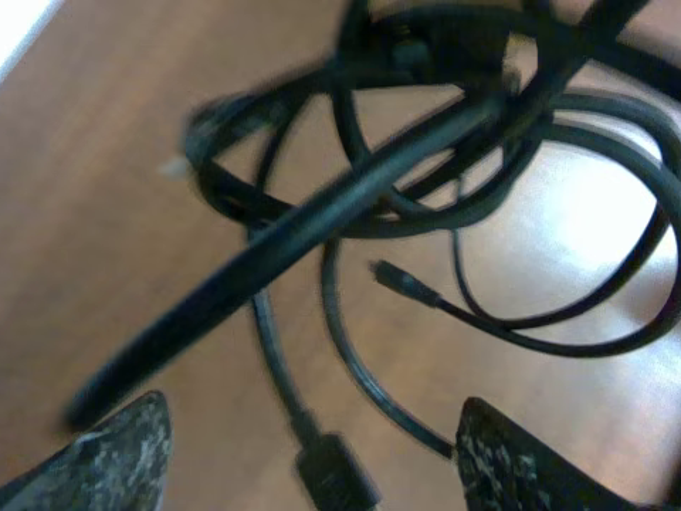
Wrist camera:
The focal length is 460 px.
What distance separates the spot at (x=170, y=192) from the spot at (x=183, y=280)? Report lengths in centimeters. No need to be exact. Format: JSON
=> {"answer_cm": 9}
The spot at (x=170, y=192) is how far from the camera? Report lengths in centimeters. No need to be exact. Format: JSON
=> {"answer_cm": 43}
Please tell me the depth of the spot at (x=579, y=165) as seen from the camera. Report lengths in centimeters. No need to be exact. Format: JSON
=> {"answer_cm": 46}
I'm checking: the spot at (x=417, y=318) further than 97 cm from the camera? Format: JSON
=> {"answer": false}
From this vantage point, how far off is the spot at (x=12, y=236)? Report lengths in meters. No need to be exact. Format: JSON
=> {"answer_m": 0.42}
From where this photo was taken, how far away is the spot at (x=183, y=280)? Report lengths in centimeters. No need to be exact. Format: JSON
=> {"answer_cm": 42}
